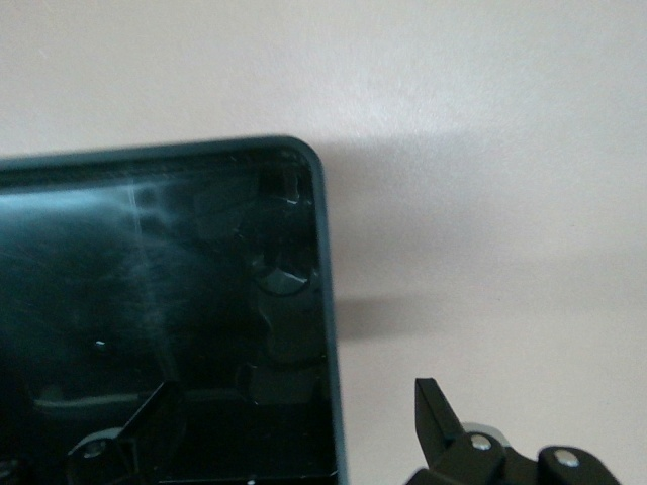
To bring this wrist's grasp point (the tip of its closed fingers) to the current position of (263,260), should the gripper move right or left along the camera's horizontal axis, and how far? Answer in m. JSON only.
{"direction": "left", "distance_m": 0.028}

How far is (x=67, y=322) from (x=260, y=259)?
0.452 feet

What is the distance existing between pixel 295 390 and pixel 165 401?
146 mm

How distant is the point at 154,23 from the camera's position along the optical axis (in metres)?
0.215

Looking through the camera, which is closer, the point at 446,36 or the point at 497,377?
the point at 446,36

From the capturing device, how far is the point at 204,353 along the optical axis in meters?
0.260

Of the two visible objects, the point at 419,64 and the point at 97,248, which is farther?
the point at 97,248

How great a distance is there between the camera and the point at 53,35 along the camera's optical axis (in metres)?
0.218

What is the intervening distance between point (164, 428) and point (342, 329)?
0.143 meters

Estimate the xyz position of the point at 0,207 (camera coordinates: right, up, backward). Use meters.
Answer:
(-0.198, 0.022, -0.235)

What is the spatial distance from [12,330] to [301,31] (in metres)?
0.264

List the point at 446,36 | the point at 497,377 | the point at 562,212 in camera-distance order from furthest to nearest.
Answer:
the point at 497,377, the point at 562,212, the point at 446,36

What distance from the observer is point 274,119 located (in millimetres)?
225

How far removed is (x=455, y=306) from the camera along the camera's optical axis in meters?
0.249

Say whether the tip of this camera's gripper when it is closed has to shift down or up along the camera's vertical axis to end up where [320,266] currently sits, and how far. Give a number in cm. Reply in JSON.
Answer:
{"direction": "up", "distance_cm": 4.6}

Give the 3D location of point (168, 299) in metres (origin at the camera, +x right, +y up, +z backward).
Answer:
(-0.102, -0.036, -0.252)

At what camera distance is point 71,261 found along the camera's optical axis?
0.246 metres

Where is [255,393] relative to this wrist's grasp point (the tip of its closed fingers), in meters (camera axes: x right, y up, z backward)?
(-0.038, -0.042, -0.103)

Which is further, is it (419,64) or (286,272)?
(286,272)

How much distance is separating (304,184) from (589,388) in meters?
0.233

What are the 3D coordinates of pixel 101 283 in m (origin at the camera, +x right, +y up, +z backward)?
(-0.144, -0.025, -0.249)

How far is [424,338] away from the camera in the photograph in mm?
256

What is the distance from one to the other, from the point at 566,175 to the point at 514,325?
98 millimetres

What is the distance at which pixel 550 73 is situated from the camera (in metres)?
0.214

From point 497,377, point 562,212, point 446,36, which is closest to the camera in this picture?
point 446,36

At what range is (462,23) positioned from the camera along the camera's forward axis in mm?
210

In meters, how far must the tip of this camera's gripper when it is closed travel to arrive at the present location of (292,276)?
0.091
